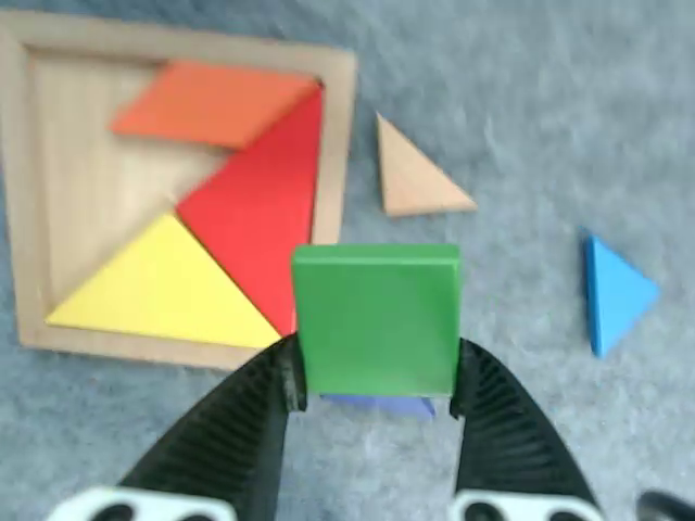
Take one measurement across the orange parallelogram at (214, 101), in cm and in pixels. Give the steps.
True size: about 2.6 cm
Edge pixels: (210, 144), (219, 64)
Size in pixels = sqrt((219 - 210)^2 + (144 - 64)^2) = 81 px
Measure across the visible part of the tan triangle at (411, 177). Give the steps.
True size: about 2.3 cm
Edge pixels: (383, 208), (428, 159)
Size in pixels = sqrt((428 - 383)^2 + (208 - 159)^2) = 67 px
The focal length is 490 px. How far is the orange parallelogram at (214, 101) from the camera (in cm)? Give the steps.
Depth = focal length * true size / size in pixels = 490 * 2.6 / 81 = 15.7 cm
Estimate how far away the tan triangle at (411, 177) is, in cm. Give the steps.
Depth = focal length * true size / size in pixels = 490 * 2.3 / 67 = 16.8 cm
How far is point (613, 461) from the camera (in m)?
0.213
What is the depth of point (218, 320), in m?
0.188
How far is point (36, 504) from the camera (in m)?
0.222
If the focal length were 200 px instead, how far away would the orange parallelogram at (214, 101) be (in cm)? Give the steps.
Depth = focal length * true size / size in pixels = 200 * 2.6 / 81 = 6.4 cm
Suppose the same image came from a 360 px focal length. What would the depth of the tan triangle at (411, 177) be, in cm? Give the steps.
Depth = focal length * true size / size in pixels = 360 * 2.3 / 67 = 12.4 cm
